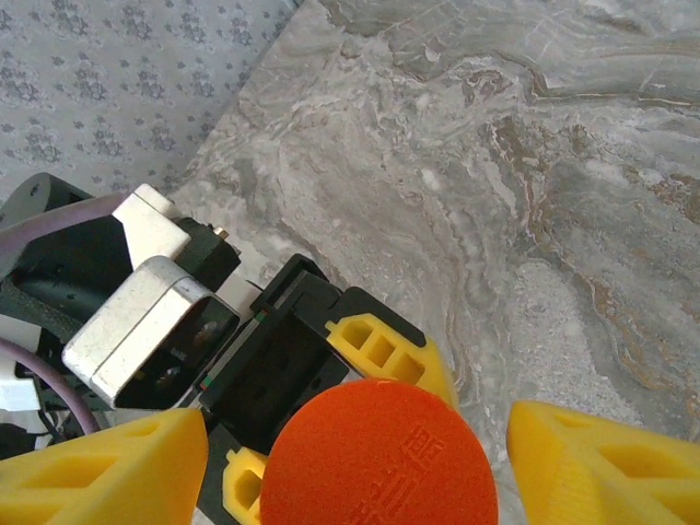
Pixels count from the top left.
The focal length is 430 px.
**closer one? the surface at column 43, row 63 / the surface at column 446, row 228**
The surface at column 446, row 228 is the nearer one.

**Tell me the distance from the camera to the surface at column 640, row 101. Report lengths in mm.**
Depth: 358 millimetres.

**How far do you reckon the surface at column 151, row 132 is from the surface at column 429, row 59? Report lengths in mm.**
Straight line: 474 millimetres.

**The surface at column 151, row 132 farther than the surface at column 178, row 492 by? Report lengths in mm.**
Looks like 631 millimetres.

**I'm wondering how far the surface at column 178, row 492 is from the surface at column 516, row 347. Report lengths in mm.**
About 298 millimetres apart.

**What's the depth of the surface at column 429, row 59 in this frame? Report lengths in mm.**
Roughly 512 millimetres from the viewpoint.

